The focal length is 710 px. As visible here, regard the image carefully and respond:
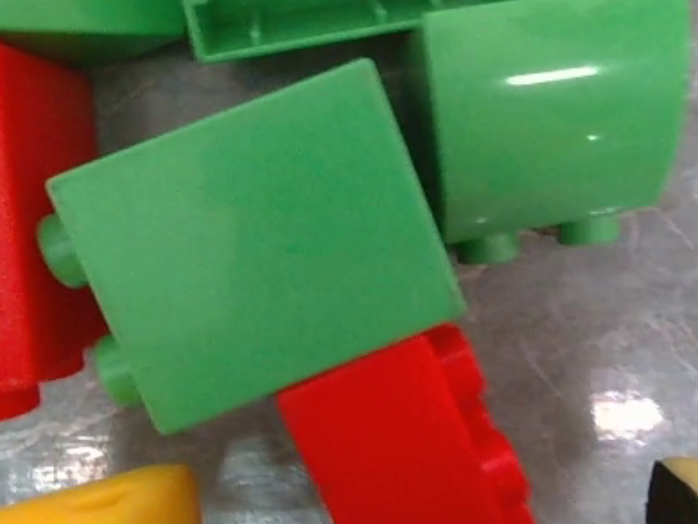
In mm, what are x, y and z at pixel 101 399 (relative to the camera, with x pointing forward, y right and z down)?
(114, -38, 21)

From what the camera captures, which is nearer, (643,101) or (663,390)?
(643,101)

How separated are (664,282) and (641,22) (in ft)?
0.167

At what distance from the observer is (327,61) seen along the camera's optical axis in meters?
0.108

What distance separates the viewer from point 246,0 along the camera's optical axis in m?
0.089

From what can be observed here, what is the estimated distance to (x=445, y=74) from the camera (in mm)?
79

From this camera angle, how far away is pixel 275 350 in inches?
3.21

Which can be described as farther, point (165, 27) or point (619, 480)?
point (619, 480)

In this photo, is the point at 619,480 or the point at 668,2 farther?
the point at 619,480

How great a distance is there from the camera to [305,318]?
8.1 centimetres

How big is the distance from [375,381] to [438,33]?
0.133ft

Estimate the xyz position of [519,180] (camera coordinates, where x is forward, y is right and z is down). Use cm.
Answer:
(8.5, 2.1, -1.0)

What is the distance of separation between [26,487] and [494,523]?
0.246ft

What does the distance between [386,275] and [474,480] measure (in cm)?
2.7

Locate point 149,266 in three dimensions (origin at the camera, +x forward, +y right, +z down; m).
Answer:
(0.080, -0.022, 0.000)

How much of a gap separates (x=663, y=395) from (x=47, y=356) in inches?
3.73

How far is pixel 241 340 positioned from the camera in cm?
8.1

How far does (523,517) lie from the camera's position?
0.301ft

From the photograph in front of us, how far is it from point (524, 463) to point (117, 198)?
3.11 inches

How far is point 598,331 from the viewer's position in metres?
0.115

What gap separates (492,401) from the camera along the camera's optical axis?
4.58 inches
